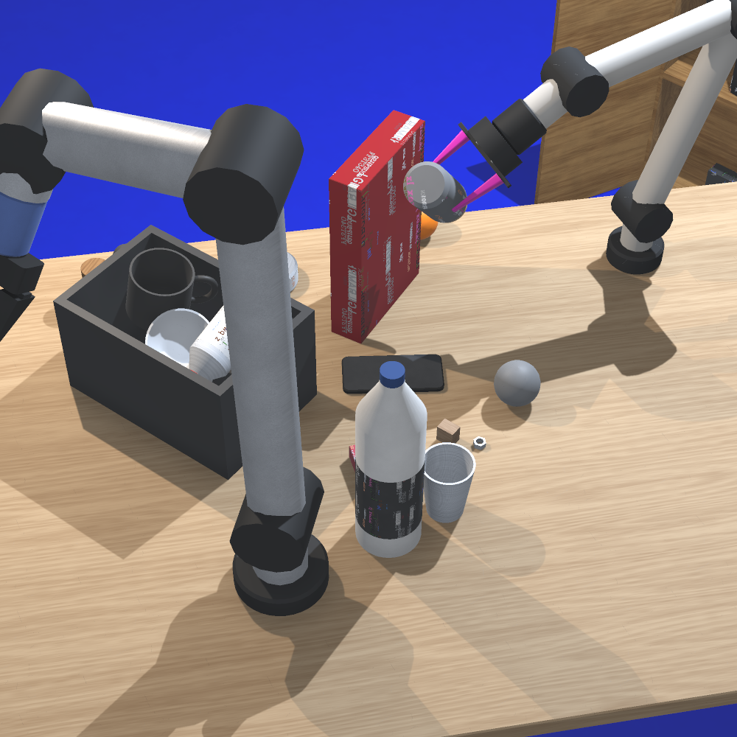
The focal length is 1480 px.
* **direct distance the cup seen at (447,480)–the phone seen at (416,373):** 0.2m
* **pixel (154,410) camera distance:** 2.1m
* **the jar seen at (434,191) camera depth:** 2.0m
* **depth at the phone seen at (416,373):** 2.2m
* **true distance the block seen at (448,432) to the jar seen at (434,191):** 0.3m
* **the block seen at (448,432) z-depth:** 2.1m
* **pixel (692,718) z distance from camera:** 2.7m
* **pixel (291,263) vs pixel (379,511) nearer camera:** pixel (379,511)
